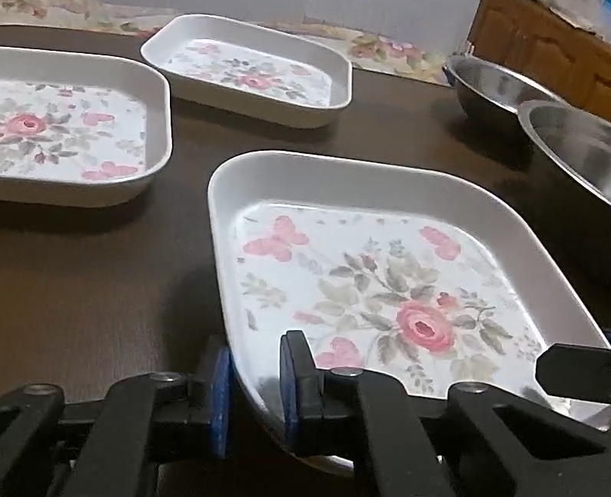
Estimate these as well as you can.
Depth comparison of pixel 253,379 and pixel 254,191: the farther is pixel 254,191.
The estimated depth of pixel 286,325 from the camera is 187 mm.
Depth-wise, of pixel 98,334 and pixel 405,177, the nearer is pixel 98,334.
From where the picture was taken, pixel 372,314 is about 201 mm away.
The direct distance between pixel 343,215 and pixel 254,191 works out to 39 mm.
Straight-line distance, pixel 286,325 to pixel 253,379: 31 mm.
From pixel 98,334 to pixel 372,314 it is 100 mm.
Along the camera's viewing axis, pixel 343,215 is 241 mm out.
